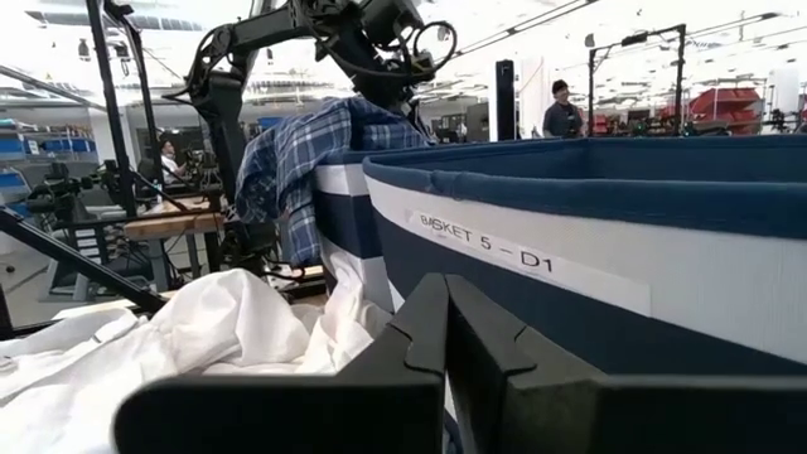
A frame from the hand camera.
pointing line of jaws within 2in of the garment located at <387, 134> yes
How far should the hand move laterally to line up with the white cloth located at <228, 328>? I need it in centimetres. 19.1cm to the left
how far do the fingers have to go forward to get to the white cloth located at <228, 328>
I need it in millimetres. roughly 261mm
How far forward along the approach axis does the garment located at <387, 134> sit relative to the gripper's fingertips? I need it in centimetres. roughly 40.9cm
